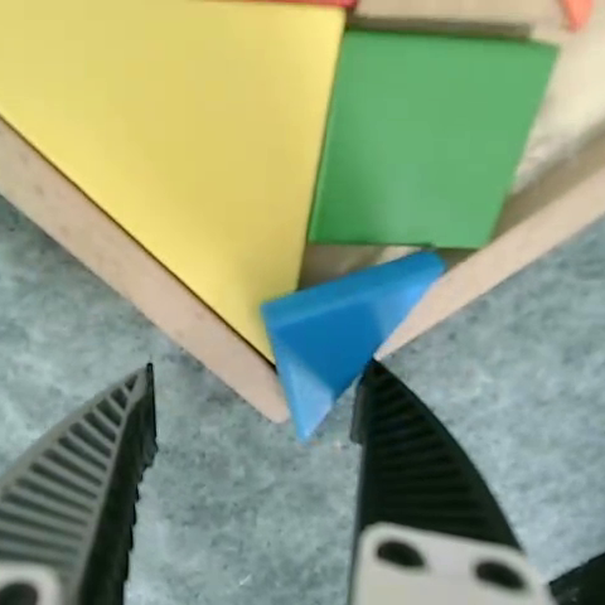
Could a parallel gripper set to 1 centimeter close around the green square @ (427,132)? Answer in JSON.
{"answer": false}
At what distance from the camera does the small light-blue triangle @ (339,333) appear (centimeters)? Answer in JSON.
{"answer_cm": 10.9}
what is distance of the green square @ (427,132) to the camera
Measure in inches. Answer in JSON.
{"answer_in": 3.8}
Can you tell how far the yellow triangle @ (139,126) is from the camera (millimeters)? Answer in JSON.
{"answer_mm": 94}
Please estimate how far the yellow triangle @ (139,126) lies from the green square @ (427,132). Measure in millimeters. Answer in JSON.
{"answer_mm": 48}
